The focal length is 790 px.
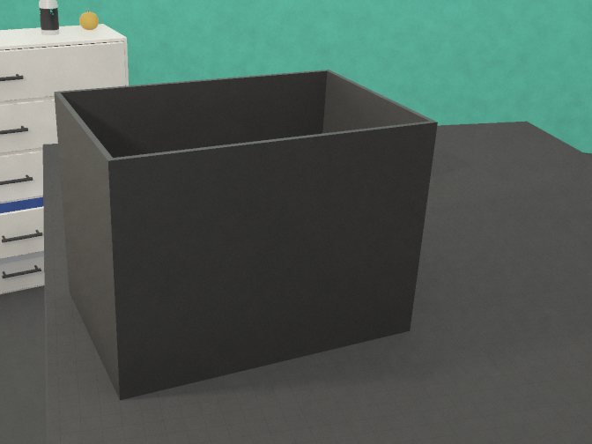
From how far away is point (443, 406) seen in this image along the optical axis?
27.42 inches

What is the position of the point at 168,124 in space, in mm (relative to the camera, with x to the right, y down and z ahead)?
(-131, -100, 807)

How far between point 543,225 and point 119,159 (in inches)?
26.07

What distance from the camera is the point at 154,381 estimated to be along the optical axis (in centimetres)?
68.5

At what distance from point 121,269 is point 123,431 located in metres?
0.134

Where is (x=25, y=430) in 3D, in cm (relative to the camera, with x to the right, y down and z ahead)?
(-67.8, 52.3, 195.7)

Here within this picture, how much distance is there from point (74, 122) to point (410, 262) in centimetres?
34.0

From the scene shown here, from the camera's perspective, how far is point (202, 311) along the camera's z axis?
2.226 feet

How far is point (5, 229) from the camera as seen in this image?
7.819ft

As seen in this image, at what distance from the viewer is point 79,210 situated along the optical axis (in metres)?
0.715

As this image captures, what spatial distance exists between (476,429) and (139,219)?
330mm

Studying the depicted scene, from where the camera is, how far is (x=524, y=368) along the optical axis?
75.7 centimetres

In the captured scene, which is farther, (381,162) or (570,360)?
(570,360)

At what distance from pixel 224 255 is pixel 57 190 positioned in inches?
19.80

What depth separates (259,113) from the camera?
2.789ft

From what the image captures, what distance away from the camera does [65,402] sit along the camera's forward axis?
0.669 m

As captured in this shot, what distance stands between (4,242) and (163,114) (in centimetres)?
177.9

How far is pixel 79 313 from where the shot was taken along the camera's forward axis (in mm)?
796

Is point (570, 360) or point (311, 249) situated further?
point (570, 360)

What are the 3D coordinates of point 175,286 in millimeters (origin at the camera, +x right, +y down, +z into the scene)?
(-100, 54, 656)
